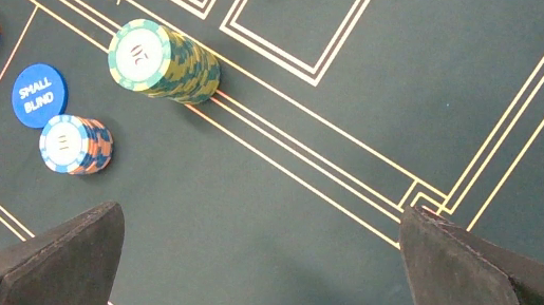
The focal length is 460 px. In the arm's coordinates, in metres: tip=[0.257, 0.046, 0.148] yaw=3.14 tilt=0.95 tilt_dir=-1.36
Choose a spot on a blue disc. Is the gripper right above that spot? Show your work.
Blue disc: pixel (40, 87)
Spot straight below the gripper: (329, 200)
Gap right in the picture ≈ -0.217 m
Gap up in the picture ≈ 0.084 m
Picture right, in the arm's axes = (cos(yaw), sin(yaw)) = (cos(3.14), sin(3.14)) = (-1.000, 0.002)
Picture up, in the arm's axes = (-sin(yaw), cos(yaw)) = (-0.002, -1.000)
Move = gap right · picture right + gap up · picture up = -0.217 · (-1.000, 0.002) + 0.084 · (-0.002, -1.000) = (0.217, -0.084) m
Target = tip + move = (0.257, 0.046) + (0.217, -0.084) = (0.474, -0.038) m
Distance to move = √(0.217² + (-0.084)²) = 0.233 m
Lined up (within 0.02 m)? 0.233 ≥ 0.02, so no
